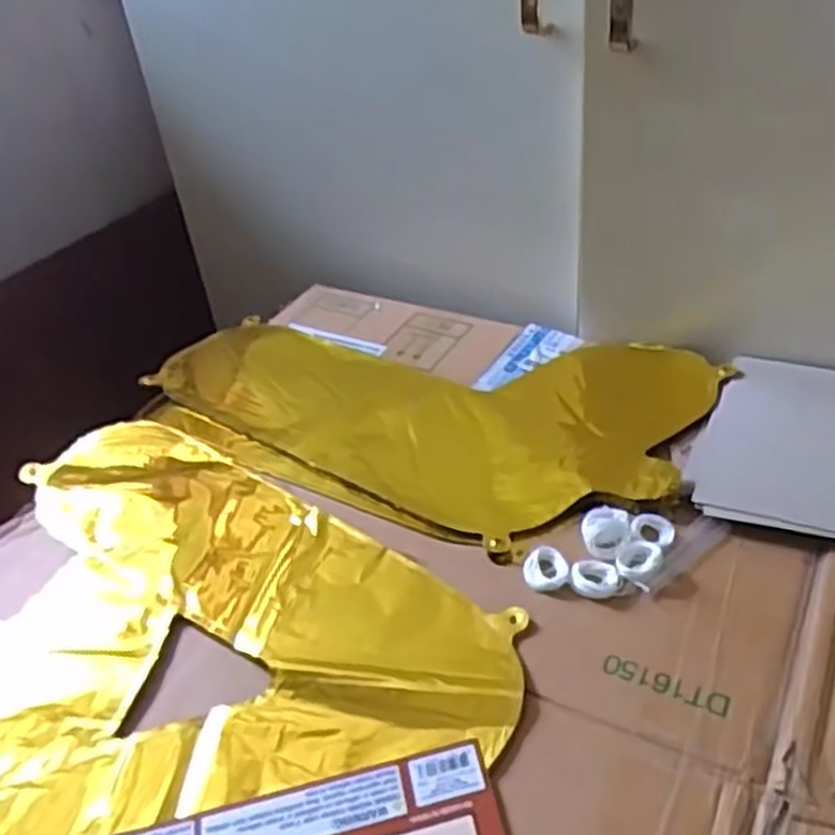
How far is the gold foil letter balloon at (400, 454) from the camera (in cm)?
64.9
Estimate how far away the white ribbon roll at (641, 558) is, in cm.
48.4
